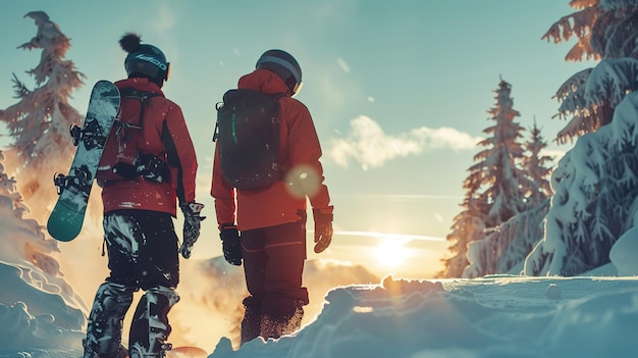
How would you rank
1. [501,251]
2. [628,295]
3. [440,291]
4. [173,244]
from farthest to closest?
[501,251] > [173,244] > [440,291] > [628,295]

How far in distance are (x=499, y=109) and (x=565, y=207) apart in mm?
12290

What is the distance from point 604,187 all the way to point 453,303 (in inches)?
432

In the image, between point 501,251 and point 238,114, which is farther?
point 501,251

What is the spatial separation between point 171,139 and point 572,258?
10.9m

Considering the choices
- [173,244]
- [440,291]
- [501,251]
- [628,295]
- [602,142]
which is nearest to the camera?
[628,295]

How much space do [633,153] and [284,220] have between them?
33.6 ft

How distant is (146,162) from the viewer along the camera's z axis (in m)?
4.18

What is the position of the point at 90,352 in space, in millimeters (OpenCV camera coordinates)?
(-1808, 1369, 4113)

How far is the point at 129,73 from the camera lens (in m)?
4.57

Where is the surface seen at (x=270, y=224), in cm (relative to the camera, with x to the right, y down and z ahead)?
(-39, 37, 424)

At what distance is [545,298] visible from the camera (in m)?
2.60

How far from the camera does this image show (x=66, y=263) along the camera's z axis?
52.9 feet

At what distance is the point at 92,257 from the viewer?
1591cm

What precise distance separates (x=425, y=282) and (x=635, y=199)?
10808 millimetres

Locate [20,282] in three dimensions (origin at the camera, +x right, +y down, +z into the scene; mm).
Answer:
(-4472, 1544, 7809)

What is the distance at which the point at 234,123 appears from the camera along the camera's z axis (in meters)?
4.32

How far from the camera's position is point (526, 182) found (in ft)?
74.7

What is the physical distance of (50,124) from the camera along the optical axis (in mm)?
18797

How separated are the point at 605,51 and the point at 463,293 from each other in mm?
12057

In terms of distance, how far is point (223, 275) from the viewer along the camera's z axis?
16.0m

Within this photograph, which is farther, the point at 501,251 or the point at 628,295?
the point at 501,251

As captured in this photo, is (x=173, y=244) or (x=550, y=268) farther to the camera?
(x=550, y=268)
